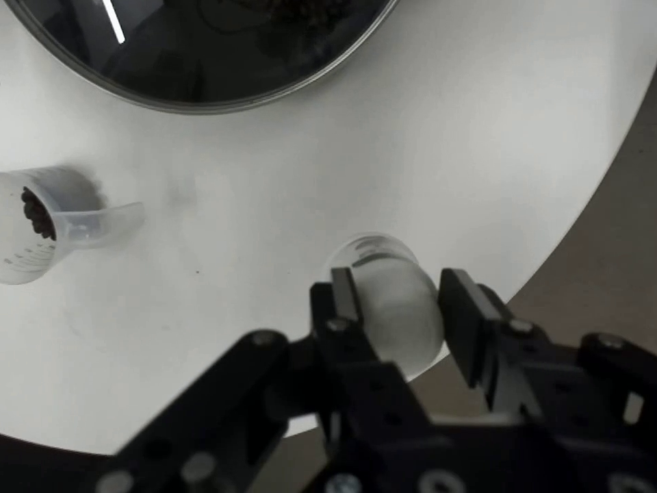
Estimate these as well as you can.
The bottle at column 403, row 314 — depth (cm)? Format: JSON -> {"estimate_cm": 15.1}
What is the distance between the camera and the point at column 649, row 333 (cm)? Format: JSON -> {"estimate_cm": 130.5}
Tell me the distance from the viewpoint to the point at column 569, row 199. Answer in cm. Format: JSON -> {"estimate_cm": 39.1}
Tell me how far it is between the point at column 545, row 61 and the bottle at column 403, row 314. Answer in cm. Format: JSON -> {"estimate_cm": 29.3}
